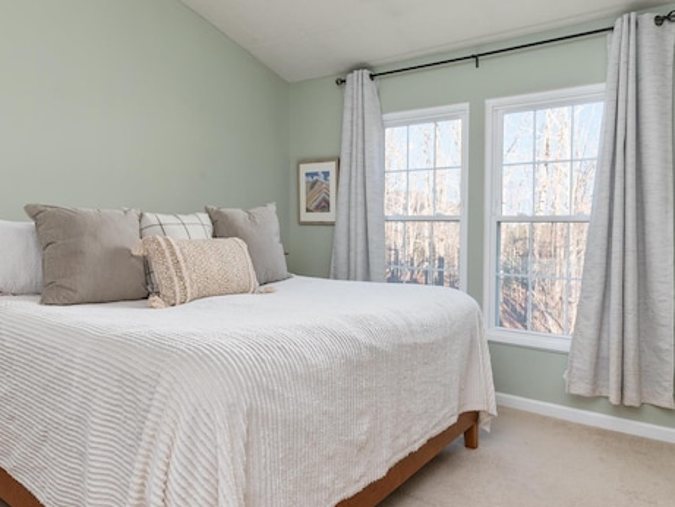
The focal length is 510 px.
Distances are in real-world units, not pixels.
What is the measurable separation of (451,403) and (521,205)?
1.48 metres

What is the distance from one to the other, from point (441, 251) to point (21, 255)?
2.48 meters

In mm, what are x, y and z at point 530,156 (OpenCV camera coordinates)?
(1208, -612, 3169)

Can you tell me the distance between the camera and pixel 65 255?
2.16m

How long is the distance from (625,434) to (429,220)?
1.69 m

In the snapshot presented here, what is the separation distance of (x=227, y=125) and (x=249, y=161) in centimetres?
33

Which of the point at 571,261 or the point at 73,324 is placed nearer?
the point at 73,324

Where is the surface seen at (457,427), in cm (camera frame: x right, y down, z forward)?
(56, 81, 246)

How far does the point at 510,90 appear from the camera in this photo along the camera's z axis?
3.13 m

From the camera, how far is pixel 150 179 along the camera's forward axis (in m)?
3.23

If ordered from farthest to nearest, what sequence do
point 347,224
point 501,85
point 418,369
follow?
point 347,224 → point 501,85 → point 418,369

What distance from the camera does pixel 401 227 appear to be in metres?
3.74

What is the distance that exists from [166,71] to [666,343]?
3321 millimetres

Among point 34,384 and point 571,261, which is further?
point 571,261

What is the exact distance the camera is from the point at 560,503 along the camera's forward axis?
7.00ft

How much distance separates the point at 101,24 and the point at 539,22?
2.57 m

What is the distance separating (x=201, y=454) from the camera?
1179mm

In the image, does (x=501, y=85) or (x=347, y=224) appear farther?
(x=347, y=224)

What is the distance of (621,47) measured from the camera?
8.69 ft

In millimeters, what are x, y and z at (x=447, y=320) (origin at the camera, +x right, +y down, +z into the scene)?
(482, 289, 2270)

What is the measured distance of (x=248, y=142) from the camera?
387cm

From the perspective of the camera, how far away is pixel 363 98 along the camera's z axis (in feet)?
12.0

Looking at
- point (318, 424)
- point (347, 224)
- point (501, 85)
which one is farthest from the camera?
point (347, 224)
